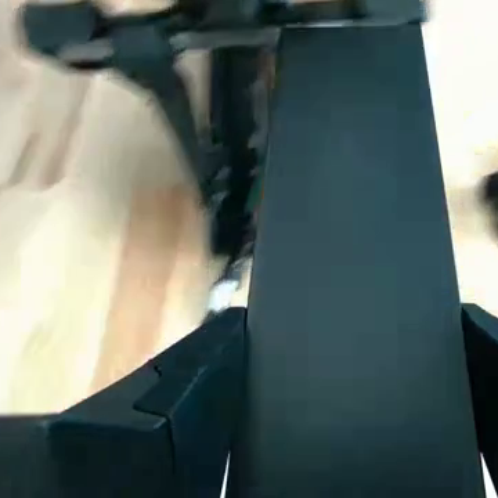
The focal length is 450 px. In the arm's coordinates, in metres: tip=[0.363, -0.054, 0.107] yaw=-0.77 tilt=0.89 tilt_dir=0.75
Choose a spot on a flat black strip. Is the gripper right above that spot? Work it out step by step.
Flat black strip: at (342, 194)
Where the gripper would land: (352, 326)
Error right in the picture ≈ -0.004 m
Error up in the picture ≈ 0.026 m
Picture right, in the arm's axes = (cos(yaw), sin(yaw)) = (cos(-0.77), sin(-0.77)) = (0.718, -0.696)
Picture up, in the arm's axes = (-sin(yaw), cos(yaw)) = (0.696, 0.718)
Move = error right × picture right + error up × picture up = -0.004 × (0.718, -0.696) + 0.026 × (0.696, 0.718) = (0.015, 0.021) m
New position = tip + move = (0.363, -0.054) + (0.015, 0.021) = (0.378, -0.033) m
Length of the move = √(0.015² + 0.021²) = 0.026 m
Lined up (within 0.02 m)? 0.026 ≥ 0.02, so no
